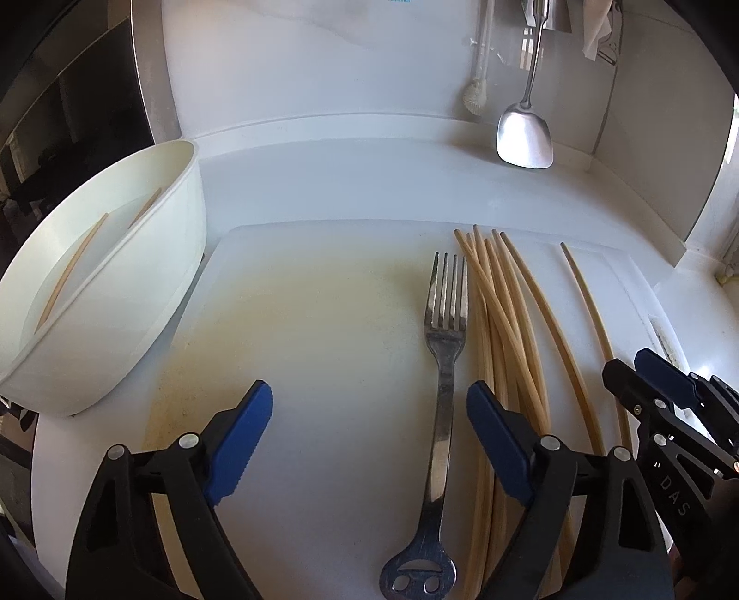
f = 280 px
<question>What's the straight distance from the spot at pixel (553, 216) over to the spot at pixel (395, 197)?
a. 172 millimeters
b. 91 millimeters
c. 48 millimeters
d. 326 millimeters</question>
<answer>a</answer>
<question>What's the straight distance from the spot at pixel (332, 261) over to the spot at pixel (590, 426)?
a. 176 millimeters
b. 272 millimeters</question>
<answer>a</answer>
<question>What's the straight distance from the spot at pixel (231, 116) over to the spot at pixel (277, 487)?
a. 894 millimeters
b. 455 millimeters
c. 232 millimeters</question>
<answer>b</answer>
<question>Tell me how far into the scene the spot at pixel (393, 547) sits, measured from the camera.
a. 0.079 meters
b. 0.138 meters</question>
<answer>a</answer>
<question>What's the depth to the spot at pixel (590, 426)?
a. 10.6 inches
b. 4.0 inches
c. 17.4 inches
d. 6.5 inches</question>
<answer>b</answer>
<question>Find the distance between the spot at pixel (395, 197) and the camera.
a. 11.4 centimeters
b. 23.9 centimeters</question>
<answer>b</answer>
